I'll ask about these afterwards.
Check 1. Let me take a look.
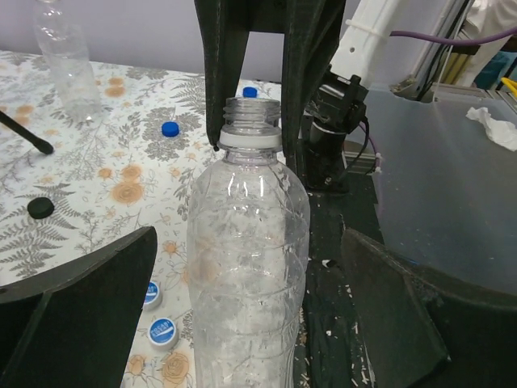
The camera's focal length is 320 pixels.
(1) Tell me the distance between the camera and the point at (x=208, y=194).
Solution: 143 mm.
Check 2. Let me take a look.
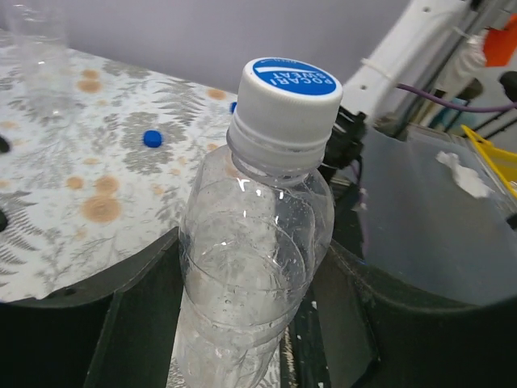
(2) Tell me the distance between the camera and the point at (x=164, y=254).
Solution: 109 mm.
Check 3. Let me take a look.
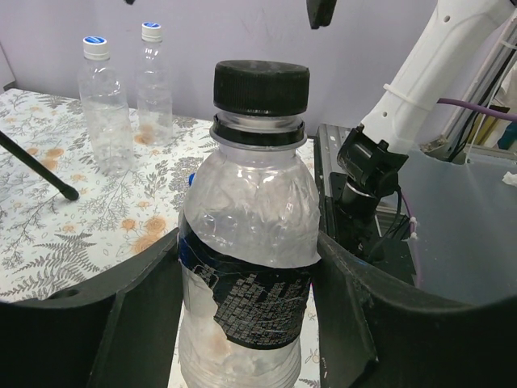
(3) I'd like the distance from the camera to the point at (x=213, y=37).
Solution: 650 mm.
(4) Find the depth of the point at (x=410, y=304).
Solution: 65 mm.
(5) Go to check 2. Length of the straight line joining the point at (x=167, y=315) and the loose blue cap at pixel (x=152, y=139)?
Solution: 423 mm.
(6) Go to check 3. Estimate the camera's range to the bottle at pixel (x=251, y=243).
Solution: 100 mm.
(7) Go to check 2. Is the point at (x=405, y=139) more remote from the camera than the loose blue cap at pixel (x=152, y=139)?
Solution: Yes.
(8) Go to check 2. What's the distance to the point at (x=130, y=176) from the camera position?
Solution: 448 mm.
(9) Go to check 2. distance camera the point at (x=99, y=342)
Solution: 64 mm.
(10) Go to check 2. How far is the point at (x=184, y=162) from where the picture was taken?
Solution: 498 mm.
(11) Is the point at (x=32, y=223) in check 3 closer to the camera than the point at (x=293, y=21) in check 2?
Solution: Yes.
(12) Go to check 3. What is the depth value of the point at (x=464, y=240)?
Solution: 524 mm.
